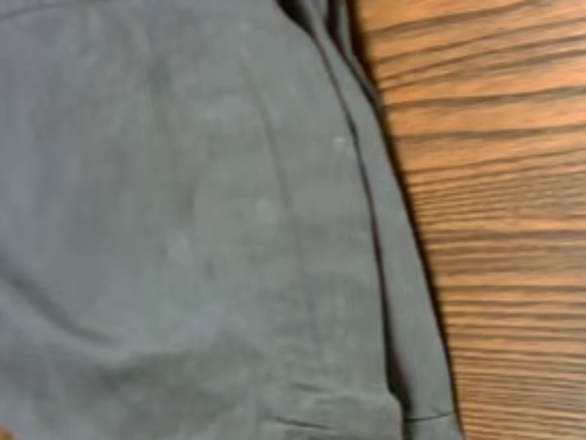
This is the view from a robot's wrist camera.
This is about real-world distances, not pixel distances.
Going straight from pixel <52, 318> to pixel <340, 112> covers 21.8 cm.
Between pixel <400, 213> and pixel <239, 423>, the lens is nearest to pixel <400, 213>.
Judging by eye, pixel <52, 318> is 36.8 cm from the camera.
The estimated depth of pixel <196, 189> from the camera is 27.2 cm.
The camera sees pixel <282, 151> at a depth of 23.8 cm.
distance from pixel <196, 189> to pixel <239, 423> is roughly 9.8 cm
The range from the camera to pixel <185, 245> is 28.6 cm.
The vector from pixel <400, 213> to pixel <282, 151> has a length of 4.9 cm.
